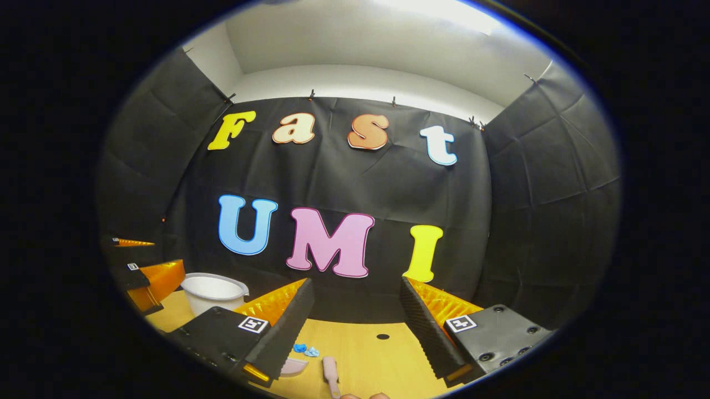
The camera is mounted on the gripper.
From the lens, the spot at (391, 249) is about 73.9 cm away.
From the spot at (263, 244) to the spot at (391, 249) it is 56.9 cm.
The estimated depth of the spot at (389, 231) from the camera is 75.4 cm.
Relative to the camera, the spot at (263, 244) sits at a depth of 69.1 cm.
